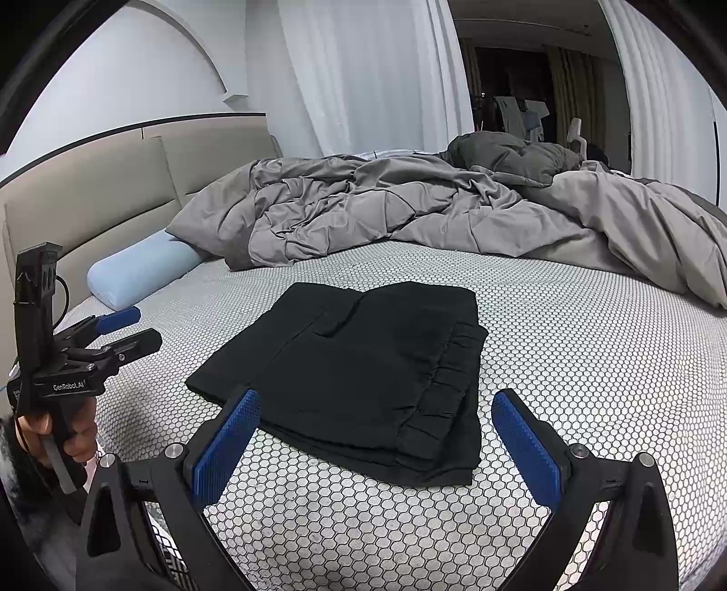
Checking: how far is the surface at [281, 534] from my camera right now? 150 mm
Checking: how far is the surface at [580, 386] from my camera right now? 225 mm
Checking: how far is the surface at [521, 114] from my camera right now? 3203 mm
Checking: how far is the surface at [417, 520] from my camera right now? 155 mm
